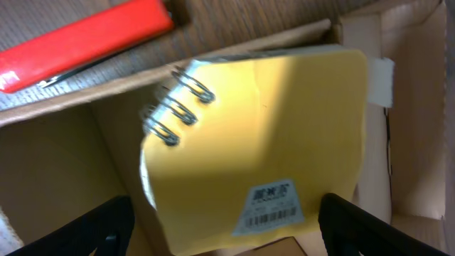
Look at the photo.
Would shifting the gripper slightly rightward, as seen by the camera, bring it nearer to the orange box cutter?
Answer: no
With x increasing rightward, is the step dx from the orange box cutter to the image centre positive?
Answer: yes
Rebuilding this photo as paper cutout layers, should the orange box cutter be placed in front of the yellow spiral-bound notebook?
Answer: no
Which would a lidar pulse from the camera bounce back from sooner: the yellow spiral-bound notebook or the orange box cutter?
Answer: the yellow spiral-bound notebook
